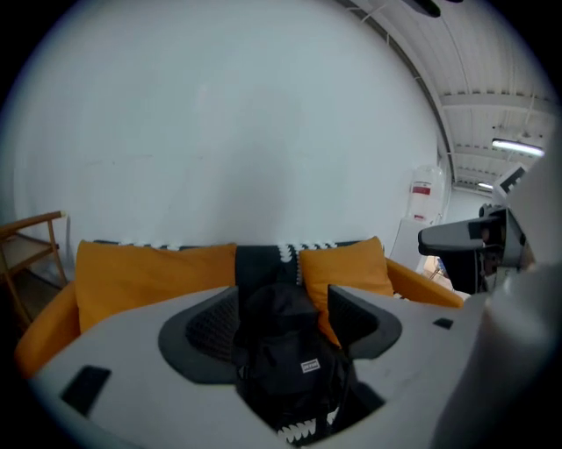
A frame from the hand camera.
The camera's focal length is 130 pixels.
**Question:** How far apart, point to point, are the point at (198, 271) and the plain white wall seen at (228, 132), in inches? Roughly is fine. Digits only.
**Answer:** 16

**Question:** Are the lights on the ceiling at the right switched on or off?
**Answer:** Switched on

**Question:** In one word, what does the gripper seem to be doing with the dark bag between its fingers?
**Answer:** Grasping

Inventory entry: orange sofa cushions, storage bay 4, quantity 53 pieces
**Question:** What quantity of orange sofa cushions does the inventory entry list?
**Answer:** The entry lists 53 pieces.

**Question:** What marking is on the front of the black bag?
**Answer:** A small white label

